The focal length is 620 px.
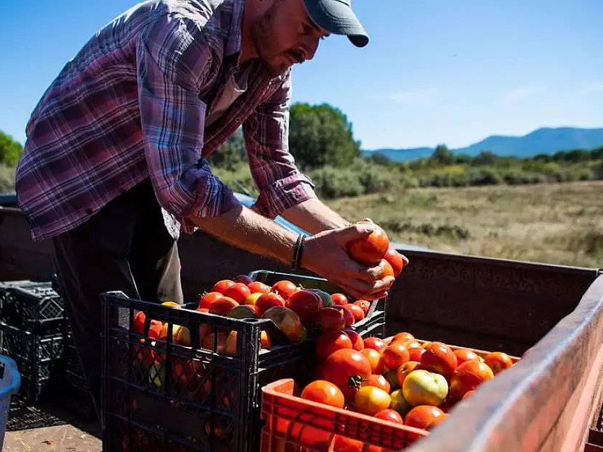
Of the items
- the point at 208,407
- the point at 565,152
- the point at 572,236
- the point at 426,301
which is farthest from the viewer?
the point at 565,152

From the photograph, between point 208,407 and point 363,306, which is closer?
point 208,407

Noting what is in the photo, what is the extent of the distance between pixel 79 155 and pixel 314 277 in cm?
117

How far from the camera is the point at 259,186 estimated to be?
317cm

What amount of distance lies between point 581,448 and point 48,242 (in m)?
5.05

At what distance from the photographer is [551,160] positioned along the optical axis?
201 ft

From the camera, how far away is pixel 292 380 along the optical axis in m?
1.88

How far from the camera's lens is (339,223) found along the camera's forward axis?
2882 millimetres

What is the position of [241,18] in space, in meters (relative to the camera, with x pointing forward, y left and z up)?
(2.41, 0.24, 0.82)

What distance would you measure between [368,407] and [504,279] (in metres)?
1.91

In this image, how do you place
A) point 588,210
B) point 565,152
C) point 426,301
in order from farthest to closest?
point 565,152
point 588,210
point 426,301

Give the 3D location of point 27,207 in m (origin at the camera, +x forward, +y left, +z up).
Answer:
(2.68, 1.21, 0.08)

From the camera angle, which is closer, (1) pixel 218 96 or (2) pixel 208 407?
(2) pixel 208 407

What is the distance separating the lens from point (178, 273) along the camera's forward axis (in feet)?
11.0

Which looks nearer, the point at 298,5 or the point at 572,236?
the point at 298,5

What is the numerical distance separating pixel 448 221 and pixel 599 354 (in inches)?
720

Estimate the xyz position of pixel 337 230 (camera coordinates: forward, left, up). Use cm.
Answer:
(215, -13, -2)

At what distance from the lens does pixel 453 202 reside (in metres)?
28.5

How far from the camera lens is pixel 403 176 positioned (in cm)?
4645

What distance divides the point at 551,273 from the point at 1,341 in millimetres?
3929

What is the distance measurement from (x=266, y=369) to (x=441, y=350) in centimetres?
67

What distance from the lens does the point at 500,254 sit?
12.4 m

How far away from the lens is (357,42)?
2.25 metres
